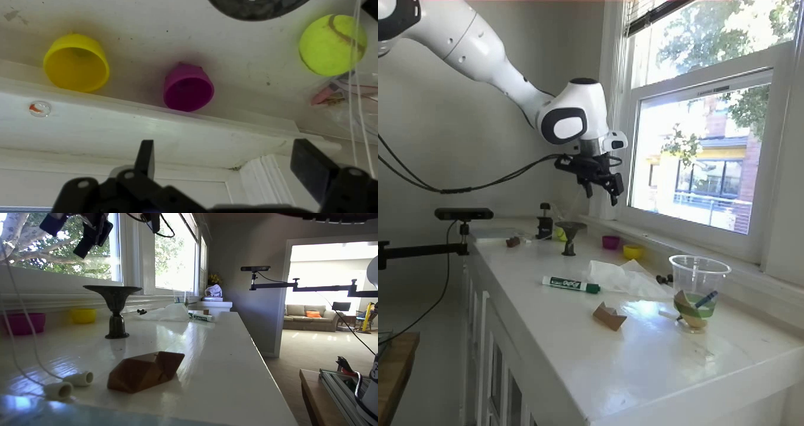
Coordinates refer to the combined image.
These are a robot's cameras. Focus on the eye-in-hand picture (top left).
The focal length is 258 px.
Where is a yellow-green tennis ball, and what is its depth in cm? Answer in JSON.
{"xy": [334, 50], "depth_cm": 25.2}
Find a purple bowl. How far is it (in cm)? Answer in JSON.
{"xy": [188, 87], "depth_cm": 32.2}
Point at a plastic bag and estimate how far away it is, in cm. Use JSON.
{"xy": [371, 105], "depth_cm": 33.6}
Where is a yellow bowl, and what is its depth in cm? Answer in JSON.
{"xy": [76, 62], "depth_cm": 26.7}
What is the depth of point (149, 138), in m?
0.285
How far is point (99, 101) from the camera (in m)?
0.244
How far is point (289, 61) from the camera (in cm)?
32.7
